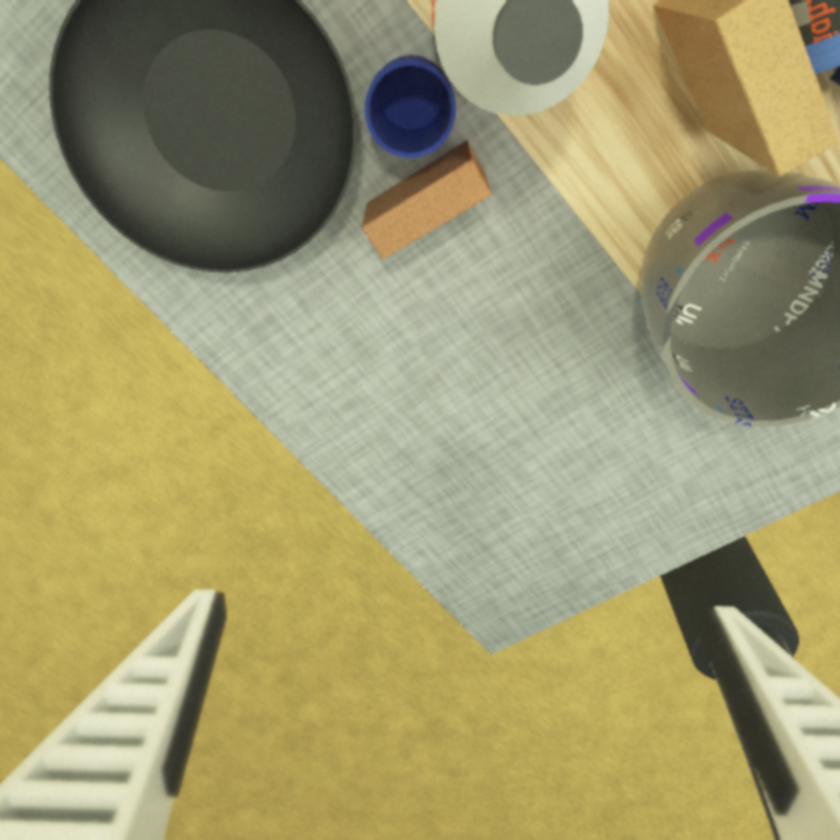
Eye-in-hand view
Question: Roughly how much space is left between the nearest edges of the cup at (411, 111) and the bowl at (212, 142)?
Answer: around 5 mm

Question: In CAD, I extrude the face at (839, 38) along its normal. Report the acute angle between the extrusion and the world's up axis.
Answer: around 5°

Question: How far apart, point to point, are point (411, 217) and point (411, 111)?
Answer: around 68 mm

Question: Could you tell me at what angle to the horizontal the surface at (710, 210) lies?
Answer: around 87°

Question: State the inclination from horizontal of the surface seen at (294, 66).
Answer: around 29°

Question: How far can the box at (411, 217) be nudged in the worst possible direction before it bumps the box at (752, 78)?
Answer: around 120 mm

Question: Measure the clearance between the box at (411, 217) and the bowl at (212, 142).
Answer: around 16 mm

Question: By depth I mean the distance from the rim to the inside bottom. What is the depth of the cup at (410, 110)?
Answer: around 48 mm

